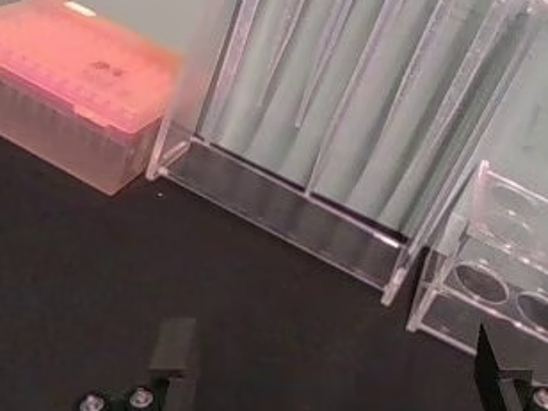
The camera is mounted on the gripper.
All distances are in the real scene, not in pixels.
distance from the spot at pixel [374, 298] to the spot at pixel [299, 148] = 0.109 metres
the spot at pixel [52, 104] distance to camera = 0.367 metres
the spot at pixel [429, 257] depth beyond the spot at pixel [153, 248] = 0.060 metres
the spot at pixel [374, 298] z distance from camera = 0.385 metres
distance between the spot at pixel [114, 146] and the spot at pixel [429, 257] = 0.193 metres
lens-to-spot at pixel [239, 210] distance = 0.406 metres
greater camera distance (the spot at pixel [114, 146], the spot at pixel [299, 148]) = The spot at pixel [299, 148]
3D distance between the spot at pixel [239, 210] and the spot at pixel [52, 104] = 0.118 metres
